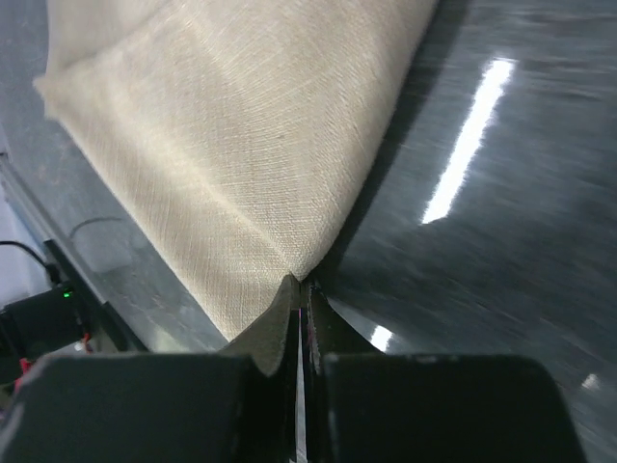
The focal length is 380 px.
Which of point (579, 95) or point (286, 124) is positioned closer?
point (579, 95)

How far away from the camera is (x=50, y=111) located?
0.928 ft

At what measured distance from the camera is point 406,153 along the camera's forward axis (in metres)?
0.110

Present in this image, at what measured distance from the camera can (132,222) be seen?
0.869 ft

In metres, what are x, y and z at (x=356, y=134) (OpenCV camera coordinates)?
(0.015, -0.029, 0.113)

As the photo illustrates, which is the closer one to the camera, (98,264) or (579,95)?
(579,95)

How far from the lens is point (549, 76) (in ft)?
0.268

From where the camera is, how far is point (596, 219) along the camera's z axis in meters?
0.083

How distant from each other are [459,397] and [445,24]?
9.2cm

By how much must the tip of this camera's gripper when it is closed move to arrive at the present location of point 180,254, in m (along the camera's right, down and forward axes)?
(-0.063, -0.010, 0.044)

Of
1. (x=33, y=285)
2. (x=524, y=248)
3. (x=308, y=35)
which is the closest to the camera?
(x=524, y=248)

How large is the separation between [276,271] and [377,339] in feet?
0.157

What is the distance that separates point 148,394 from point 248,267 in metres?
0.134

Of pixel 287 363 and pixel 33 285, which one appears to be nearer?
pixel 287 363

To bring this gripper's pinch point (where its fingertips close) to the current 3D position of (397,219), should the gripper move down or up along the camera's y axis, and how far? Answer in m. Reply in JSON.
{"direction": "up", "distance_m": 0.025}

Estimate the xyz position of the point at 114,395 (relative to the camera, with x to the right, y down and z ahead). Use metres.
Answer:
(-0.017, 0.014, 0.032)

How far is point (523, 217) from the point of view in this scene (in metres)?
0.093

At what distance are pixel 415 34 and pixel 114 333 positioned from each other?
367mm

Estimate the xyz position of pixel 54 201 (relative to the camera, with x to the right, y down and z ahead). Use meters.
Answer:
(-0.267, -0.033, 0.395)

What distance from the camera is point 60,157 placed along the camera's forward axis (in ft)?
1.115

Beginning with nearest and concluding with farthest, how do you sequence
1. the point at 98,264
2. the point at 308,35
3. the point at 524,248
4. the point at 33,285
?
the point at 524,248
the point at 308,35
the point at 98,264
the point at 33,285

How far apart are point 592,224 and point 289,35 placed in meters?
0.100

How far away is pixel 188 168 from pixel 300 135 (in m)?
0.076

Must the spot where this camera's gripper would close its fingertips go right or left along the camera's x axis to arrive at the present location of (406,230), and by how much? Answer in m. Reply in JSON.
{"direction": "right", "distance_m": 0.033}

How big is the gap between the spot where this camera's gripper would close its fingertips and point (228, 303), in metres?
0.046

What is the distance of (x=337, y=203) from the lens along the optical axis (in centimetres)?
12.5

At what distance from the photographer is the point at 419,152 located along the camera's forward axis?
0.107 metres
